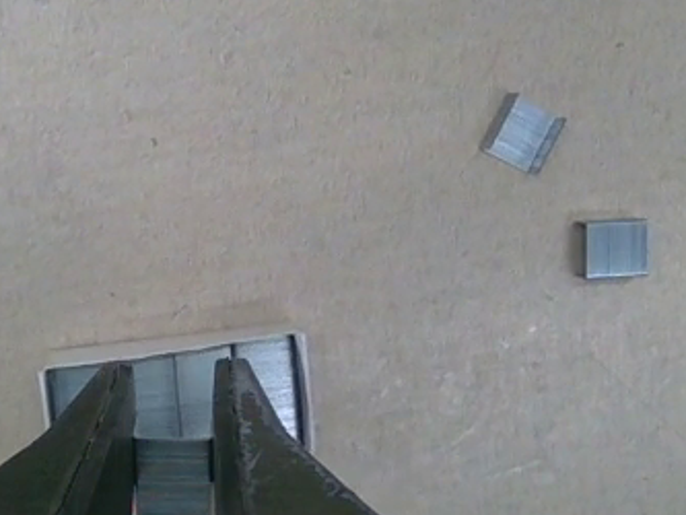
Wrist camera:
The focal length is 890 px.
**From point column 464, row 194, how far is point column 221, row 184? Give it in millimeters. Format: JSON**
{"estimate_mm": 54}

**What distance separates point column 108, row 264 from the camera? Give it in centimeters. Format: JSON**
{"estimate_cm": 18.7}

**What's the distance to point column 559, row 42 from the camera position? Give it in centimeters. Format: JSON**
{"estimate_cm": 20.1}

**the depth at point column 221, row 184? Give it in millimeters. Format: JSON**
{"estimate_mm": 190}

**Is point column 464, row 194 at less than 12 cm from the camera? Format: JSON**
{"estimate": false}

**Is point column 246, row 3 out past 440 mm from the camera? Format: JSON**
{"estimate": false}

